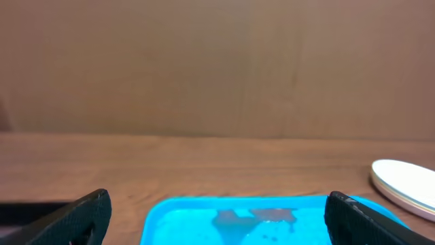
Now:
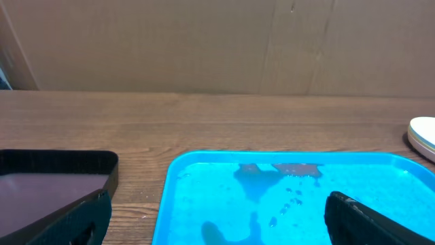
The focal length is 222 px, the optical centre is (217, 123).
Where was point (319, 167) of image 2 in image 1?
[293, 212]
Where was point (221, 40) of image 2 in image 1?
[201, 87]
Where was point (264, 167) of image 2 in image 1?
[241, 213]
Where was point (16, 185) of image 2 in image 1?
out of view
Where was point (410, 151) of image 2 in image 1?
[375, 193]
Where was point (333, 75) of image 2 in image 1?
[304, 120]
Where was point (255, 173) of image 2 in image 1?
[232, 220]
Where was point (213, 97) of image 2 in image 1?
[193, 140]
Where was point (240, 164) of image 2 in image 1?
[218, 210]
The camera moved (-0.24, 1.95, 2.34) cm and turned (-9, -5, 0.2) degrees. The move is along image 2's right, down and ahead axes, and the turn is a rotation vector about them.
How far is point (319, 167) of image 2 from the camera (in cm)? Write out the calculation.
In image 1: (293, 212)
Lens distortion: small
Corrected for the turn = (293, 212) rotated by (9, 5, -0.2) degrees = (311, 176)
Shift in y = 176 - 167 = 9 px, too small to triangulate
Depth: about 36.3 cm
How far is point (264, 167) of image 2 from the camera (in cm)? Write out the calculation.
In image 1: (241, 213)
Lens distortion: small
Corrected for the turn = (241, 213) rotated by (9, 5, -0.2) degrees = (259, 175)
Shift in y = 175 - 167 = 8 px, too small to triangulate
Depth: about 35.7 cm
